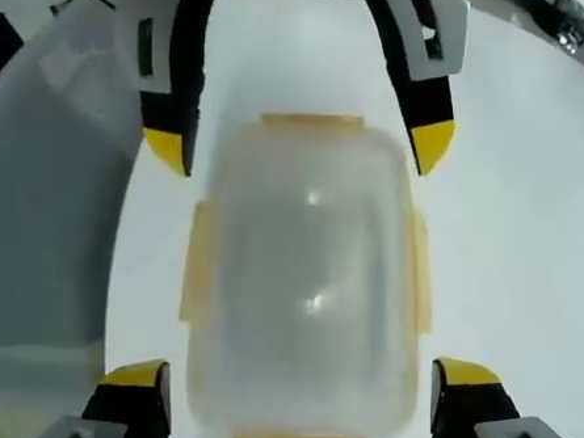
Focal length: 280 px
<question>Estimate how far from the lens the spot at pixel (x=95, y=188) is. Give it in cm. Answer in a sentence.</question>
<answer>The spot at pixel (x=95, y=188) is at a depth of 22.9 cm.</answer>
<question>Estimate how far from the lens the spot at pixel (x=453, y=147) is. Give it in cm. Answer in a sentence.</question>
<answer>The spot at pixel (x=453, y=147) is at a depth of 23.5 cm.</answer>
<question>Estimate how far from the lens the spot at pixel (x=198, y=332) is. Give it in cm. Answer in a sentence.</question>
<answer>The spot at pixel (x=198, y=332) is at a depth of 18.3 cm.</answer>
<question>Estimate how far from the lens the spot at pixel (x=319, y=114) is. Give it in cm. Answer in a sentence.</question>
<answer>The spot at pixel (x=319, y=114) is at a depth of 25.2 cm.</answer>
<question>Estimate how far from the lens the spot at pixel (x=183, y=367) is. Give it in cm. Answer in a sentence.</question>
<answer>The spot at pixel (x=183, y=367) is at a depth of 17.3 cm.</answer>
<question>Estimate how far from the lens the spot at pixel (x=173, y=320) is. Give it in cm. Answer in a sentence.</question>
<answer>The spot at pixel (x=173, y=320) is at a depth of 18.7 cm.</answer>
<question>Please estimate how far the spot at pixel (x=234, y=118) lies from the spot at pixel (x=183, y=367). Give it in cm. Answer in a sentence.</question>
<answer>The vector from the spot at pixel (x=234, y=118) to the spot at pixel (x=183, y=367) has a length of 22.5 cm.</answer>
<question>Need depth of the spot at pixel (x=234, y=118) from the camera. Give it in cm. Answer in a sentence.</question>
<answer>The spot at pixel (x=234, y=118) appears at a camera distance of 25.6 cm.</answer>
